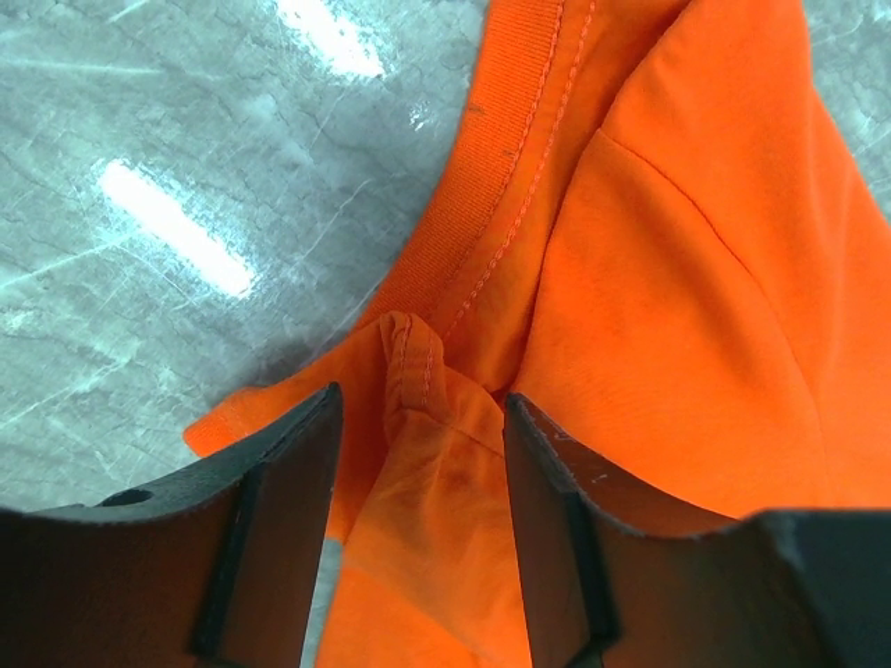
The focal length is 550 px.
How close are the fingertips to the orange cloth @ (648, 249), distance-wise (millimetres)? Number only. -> 88
